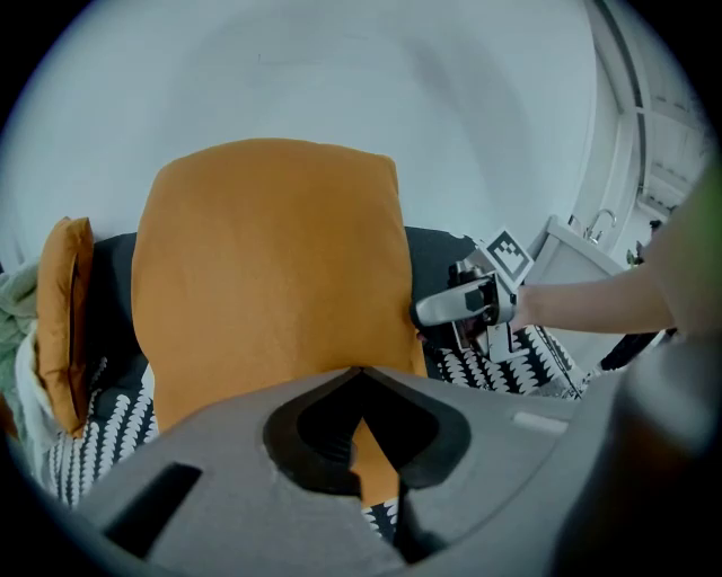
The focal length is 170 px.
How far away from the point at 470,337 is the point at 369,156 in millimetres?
278

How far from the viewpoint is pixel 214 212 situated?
11.5 cm

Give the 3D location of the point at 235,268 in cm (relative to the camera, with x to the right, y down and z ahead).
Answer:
(-10.1, -1.3, 11.7)

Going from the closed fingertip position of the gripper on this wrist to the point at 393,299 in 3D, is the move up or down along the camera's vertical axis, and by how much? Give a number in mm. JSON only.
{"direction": "up", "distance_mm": 40}

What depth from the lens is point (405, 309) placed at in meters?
0.177

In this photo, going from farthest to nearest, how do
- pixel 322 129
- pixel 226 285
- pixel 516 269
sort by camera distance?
pixel 322 129, pixel 516 269, pixel 226 285

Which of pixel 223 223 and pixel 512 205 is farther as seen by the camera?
pixel 512 205

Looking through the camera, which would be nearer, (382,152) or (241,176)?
(241,176)

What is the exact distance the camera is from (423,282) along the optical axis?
343 mm

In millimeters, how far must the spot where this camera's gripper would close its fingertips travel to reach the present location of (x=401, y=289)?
91

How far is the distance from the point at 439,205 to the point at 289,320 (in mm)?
370

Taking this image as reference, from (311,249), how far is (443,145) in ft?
1.116

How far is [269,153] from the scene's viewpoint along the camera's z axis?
0.446ft

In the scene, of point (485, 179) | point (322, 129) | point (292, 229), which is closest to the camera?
point (292, 229)

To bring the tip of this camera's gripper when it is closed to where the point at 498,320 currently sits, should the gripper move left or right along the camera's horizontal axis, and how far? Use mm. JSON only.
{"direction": "right", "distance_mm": 150}

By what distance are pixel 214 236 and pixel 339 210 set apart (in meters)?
0.116

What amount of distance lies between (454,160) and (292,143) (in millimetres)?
315

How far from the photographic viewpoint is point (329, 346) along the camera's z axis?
0.139 m

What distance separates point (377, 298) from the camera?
0.164 m

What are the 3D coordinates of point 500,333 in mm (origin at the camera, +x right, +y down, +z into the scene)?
(174, 60, 176)

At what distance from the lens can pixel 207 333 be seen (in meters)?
0.102

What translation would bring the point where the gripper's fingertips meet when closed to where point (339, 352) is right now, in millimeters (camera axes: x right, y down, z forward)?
(-28, 4, 31)

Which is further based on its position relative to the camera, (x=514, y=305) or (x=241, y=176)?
(x=514, y=305)

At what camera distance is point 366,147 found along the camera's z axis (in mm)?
245

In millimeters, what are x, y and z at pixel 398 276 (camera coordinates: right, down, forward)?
(40, -10, 181)

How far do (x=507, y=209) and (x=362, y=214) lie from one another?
1.567 feet

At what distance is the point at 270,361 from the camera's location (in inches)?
4.61
